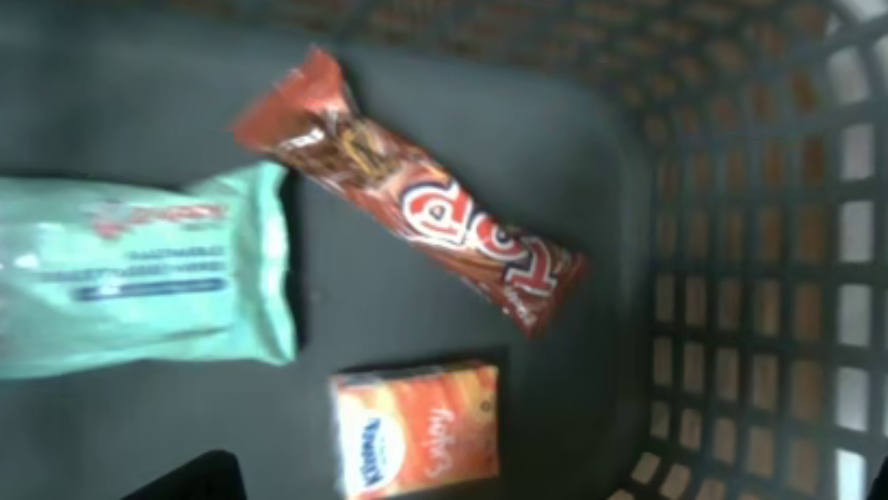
If the arm must stay on the far side of the orange packet at (419, 420) from the pale green crinkly plastic packet at (53, 278), which side of the orange packet at (419, 420) should it be on, right or left?
right
If you cut out the orange packet at (419, 420) and the pale green crinkly plastic packet at (53, 278) and pasted them in a row reversing their left-to-right order, which would be leftmost, the pale green crinkly plastic packet at (53, 278) or the orange packet at (419, 420)?
the orange packet
After mirroring the image left-to-right, which would appear higher, the pale green crinkly plastic packet at (53, 278) or the orange packet at (419, 420)?
the pale green crinkly plastic packet
